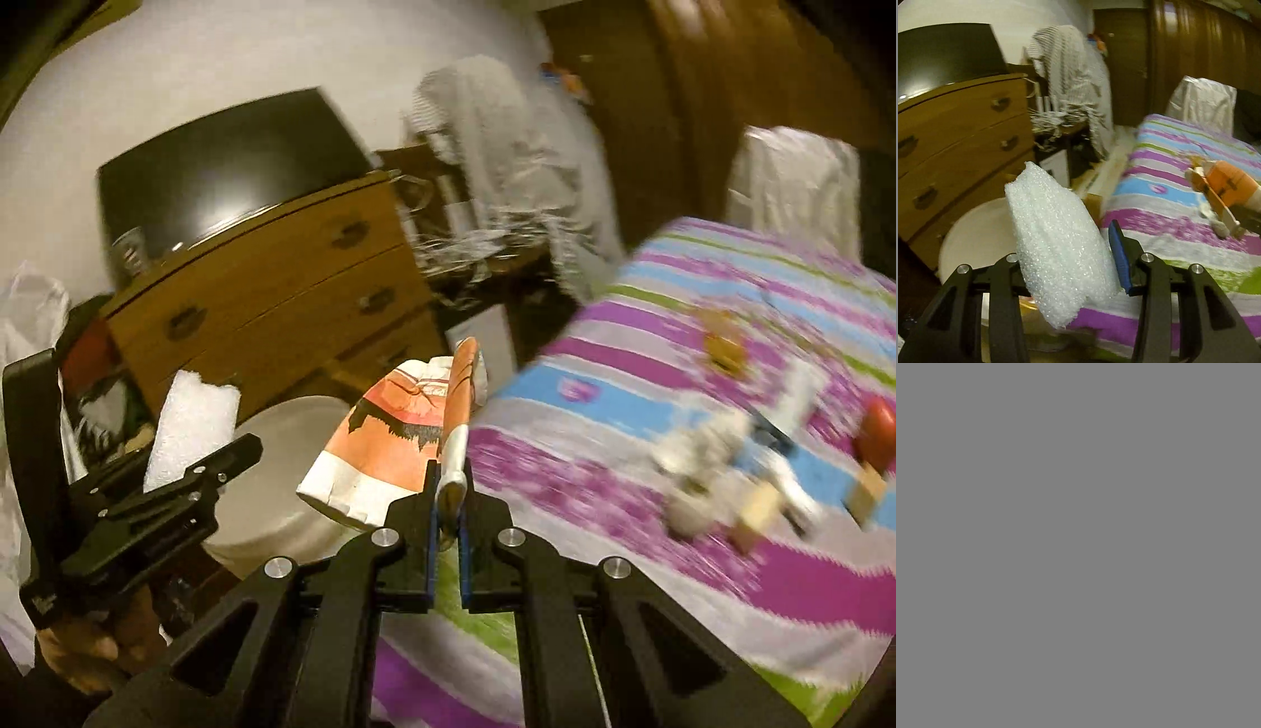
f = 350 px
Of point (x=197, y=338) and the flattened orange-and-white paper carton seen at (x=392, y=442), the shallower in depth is the flattened orange-and-white paper carton seen at (x=392, y=442).
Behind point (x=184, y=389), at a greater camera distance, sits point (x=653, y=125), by 137.4 cm.
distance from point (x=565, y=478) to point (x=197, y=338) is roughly 72.8 cm
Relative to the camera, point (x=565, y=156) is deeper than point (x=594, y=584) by 119.3 cm.
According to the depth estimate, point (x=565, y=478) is 26.8 cm from the camera.
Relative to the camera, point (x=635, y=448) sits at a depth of 27.4 cm.
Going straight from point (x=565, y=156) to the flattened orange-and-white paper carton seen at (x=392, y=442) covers 164.1 cm.
